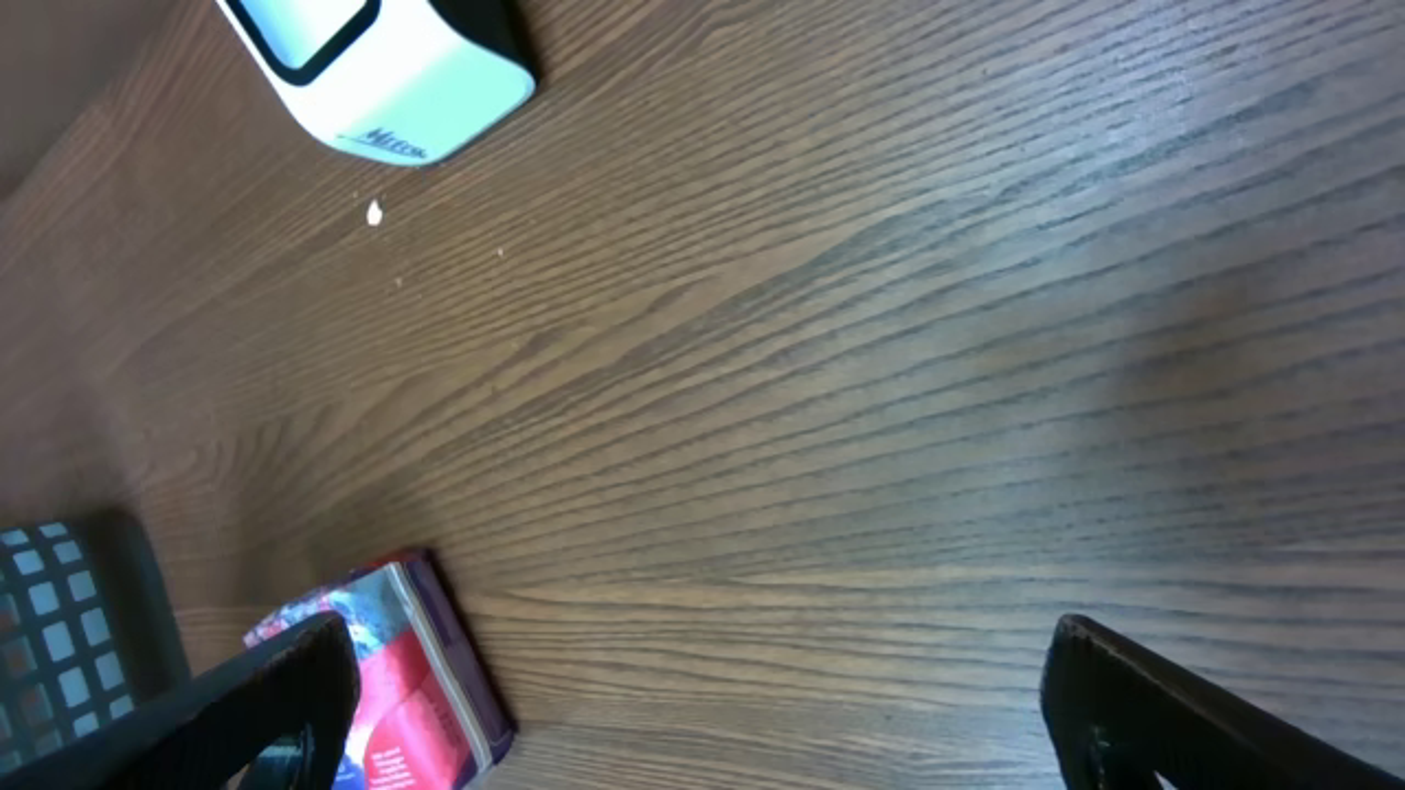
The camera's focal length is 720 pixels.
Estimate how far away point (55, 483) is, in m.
0.686
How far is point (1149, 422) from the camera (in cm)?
20.6
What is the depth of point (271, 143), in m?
0.401
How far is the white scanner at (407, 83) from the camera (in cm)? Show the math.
Physical size ≈ 10.1 cm
Edge pixels: (273, 83), (534, 83)
Apparent size = 534 - 273 = 261 px
Distance = focal length * physical size / apparent size = 720 * 10.1 / 261 = 27.9 cm
